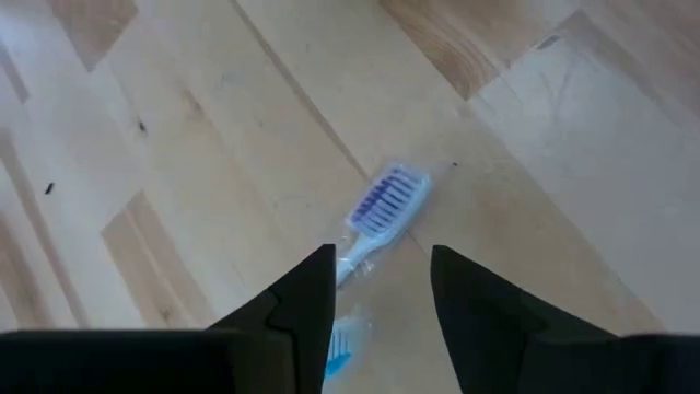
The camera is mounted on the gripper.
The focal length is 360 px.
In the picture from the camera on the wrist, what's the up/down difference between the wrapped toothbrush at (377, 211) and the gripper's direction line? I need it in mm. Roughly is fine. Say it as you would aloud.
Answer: six millimetres up
